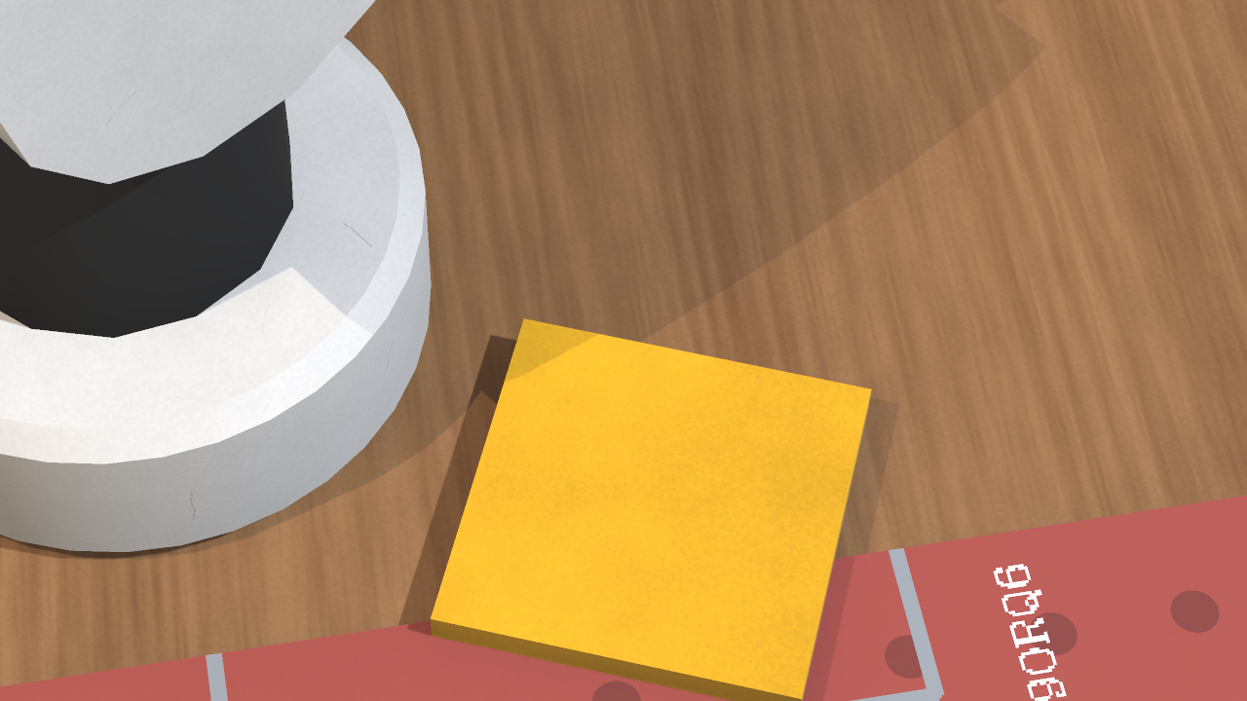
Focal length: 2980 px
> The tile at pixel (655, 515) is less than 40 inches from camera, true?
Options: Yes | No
Yes
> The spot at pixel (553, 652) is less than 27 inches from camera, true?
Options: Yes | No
Yes
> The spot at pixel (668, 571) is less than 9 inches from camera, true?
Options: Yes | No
No
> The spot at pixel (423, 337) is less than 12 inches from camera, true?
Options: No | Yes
No
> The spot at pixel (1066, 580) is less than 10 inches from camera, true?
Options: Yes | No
No
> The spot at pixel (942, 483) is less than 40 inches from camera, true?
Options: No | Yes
Yes
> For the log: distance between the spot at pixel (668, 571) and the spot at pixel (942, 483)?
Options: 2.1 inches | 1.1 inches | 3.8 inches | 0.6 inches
2.1 inches
